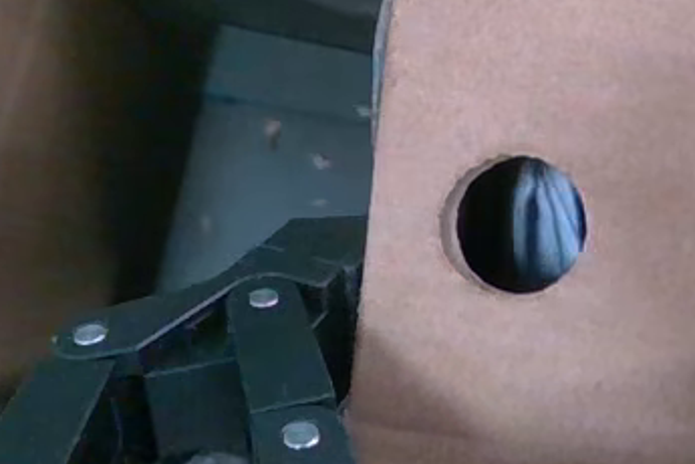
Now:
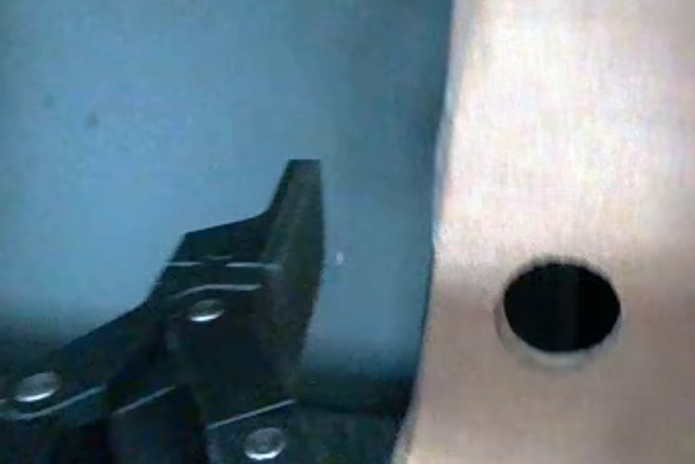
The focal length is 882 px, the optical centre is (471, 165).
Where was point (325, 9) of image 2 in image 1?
hidden
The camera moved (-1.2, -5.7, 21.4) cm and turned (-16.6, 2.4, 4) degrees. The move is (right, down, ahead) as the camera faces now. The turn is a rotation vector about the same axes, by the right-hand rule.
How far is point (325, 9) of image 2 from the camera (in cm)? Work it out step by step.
Same point in image 1: hidden, so can't triangulate
Estimated depth ~ 26.5 cm
